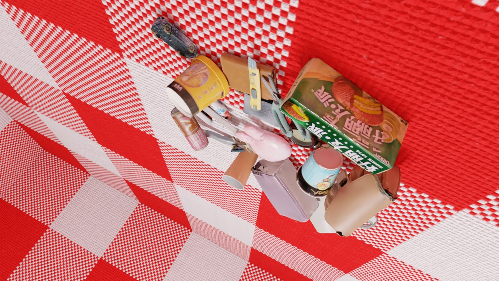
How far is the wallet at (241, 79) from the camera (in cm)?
82.2
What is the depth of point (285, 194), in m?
1.06
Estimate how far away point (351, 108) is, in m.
0.67
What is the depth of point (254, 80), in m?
0.80
